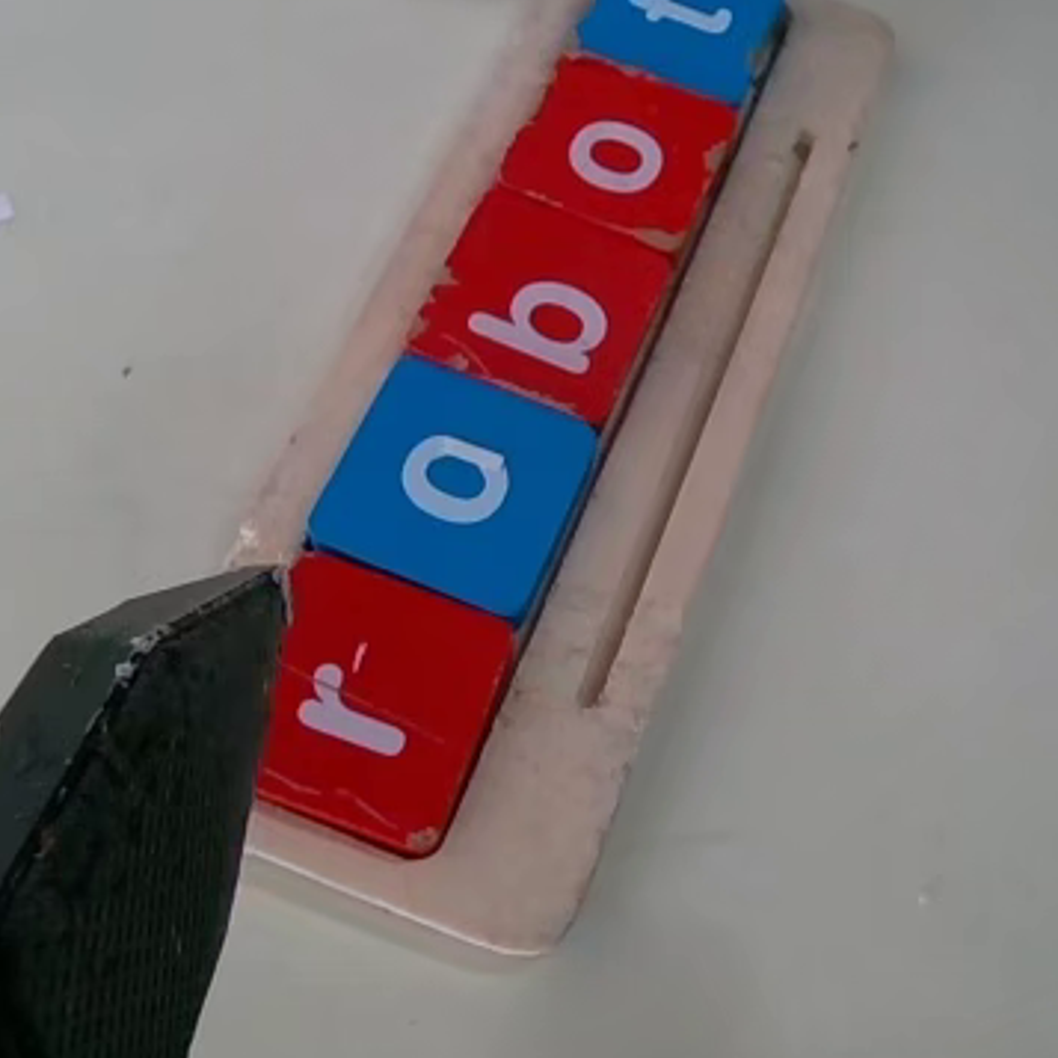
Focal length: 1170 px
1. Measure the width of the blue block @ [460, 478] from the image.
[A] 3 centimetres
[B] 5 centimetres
[A] 3 centimetres
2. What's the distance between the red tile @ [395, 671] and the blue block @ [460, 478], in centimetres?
3 centimetres
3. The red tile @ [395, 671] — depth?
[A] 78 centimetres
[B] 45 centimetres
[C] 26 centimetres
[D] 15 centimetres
[D] 15 centimetres
